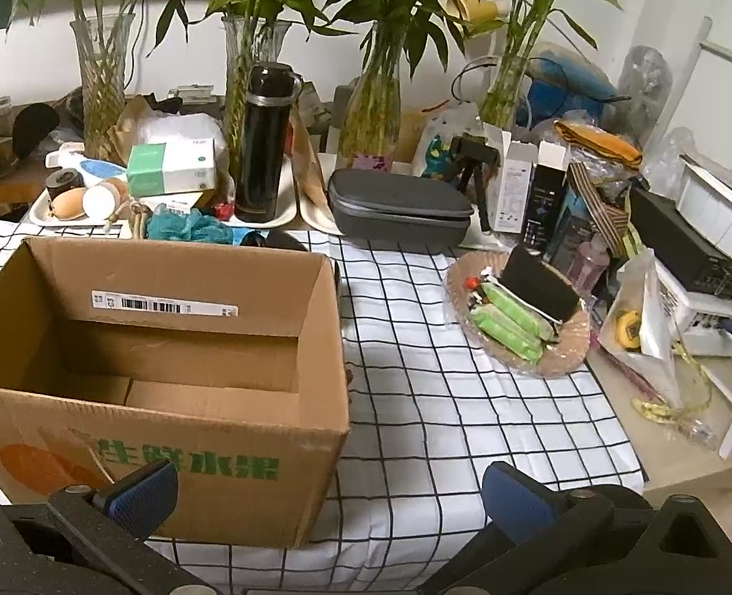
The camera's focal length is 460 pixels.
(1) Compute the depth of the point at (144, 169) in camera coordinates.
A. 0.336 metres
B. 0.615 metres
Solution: B
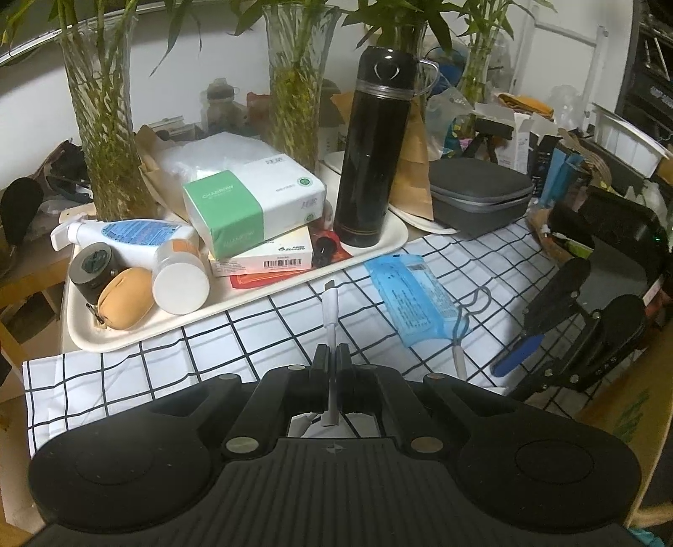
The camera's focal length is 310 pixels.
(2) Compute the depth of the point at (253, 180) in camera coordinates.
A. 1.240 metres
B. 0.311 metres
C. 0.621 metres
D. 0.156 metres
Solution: B
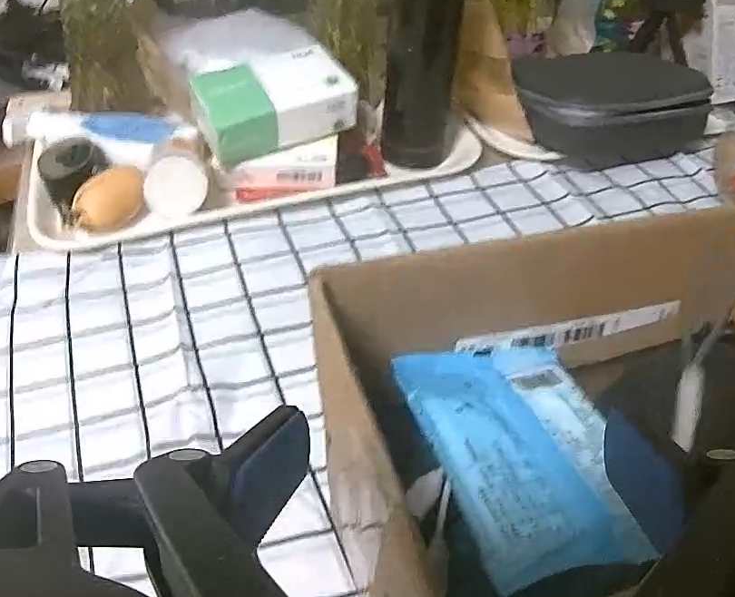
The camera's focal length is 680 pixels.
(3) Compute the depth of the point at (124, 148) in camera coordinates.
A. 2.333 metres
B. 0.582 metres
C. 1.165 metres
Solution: B
